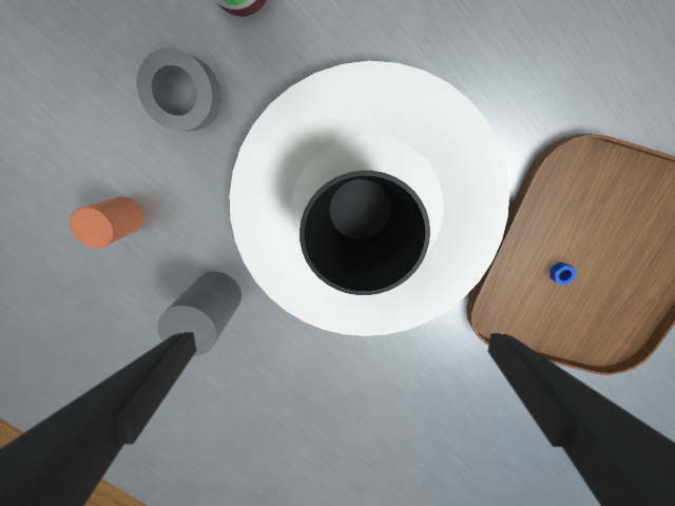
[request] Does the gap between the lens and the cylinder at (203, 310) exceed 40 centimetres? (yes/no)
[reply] no
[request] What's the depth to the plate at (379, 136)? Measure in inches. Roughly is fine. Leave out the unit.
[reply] 10
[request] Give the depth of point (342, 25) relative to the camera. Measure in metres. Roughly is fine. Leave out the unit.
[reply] 0.23
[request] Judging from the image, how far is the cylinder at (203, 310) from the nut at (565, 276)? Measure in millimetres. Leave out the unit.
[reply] 297
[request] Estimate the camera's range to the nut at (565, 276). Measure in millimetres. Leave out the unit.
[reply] 286
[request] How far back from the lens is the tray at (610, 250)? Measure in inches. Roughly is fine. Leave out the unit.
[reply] 11
